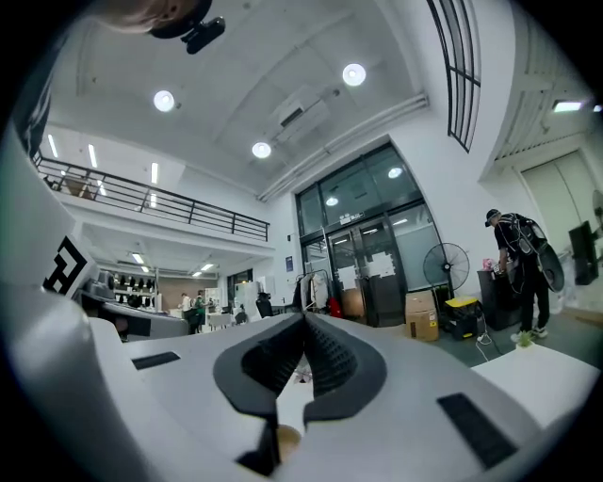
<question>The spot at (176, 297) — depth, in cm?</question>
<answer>roughly 555.8 centimetres</answer>
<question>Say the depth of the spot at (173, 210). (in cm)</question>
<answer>roughly 298.6 centimetres</answer>
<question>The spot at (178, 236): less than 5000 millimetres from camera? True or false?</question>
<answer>true</answer>
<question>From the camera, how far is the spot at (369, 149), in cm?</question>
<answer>roughly 361.4 centimetres</answer>
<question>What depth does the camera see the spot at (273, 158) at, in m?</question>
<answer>roughly 4.890 metres</answer>
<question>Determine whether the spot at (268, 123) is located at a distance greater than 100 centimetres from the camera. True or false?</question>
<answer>true</answer>
